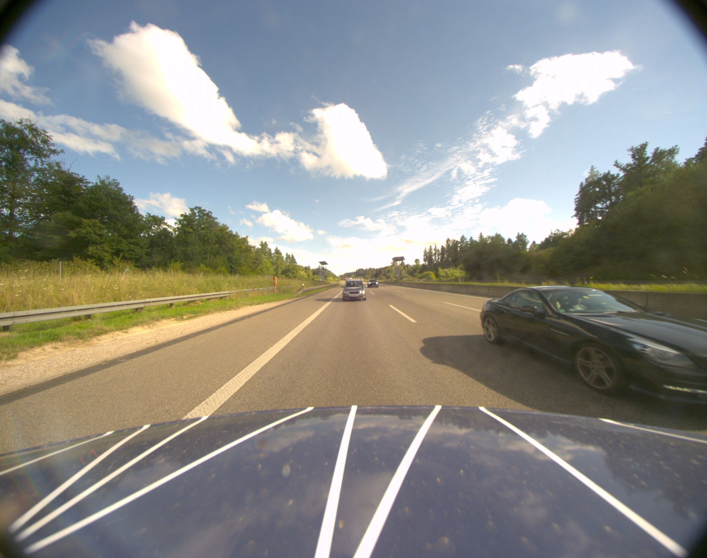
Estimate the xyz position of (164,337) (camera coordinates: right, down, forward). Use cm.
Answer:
(-593, 175, 774)

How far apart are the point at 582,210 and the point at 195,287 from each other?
349 feet

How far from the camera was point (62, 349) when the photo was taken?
6.16m

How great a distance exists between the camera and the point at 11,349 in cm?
543

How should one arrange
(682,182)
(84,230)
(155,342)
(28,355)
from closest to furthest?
1. (28,355)
2. (155,342)
3. (682,182)
4. (84,230)

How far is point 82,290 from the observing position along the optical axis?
10.7 m

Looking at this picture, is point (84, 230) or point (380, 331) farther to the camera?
point (84, 230)

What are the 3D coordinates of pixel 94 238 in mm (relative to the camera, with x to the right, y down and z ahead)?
(-32035, -5344, 30531)

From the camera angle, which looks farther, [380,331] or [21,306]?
[21,306]

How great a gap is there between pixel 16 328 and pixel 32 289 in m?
6.97

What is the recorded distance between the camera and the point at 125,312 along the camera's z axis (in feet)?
29.8

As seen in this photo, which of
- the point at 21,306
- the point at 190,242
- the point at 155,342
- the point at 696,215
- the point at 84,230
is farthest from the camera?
the point at 190,242

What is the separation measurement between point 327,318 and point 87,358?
7183 millimetres

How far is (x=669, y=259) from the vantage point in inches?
994

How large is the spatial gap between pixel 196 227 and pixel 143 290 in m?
64.1

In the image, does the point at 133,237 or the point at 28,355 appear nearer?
the point at 28,355

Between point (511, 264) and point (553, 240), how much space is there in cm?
2938

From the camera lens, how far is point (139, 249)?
35913mm

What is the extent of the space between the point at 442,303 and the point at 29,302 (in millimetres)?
18288

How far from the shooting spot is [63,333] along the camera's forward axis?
7239mm

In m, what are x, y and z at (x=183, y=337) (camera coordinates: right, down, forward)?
(-5.40, 1.77, 7.83)

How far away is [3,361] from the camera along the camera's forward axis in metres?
5.14

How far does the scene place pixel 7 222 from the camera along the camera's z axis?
1645 inches
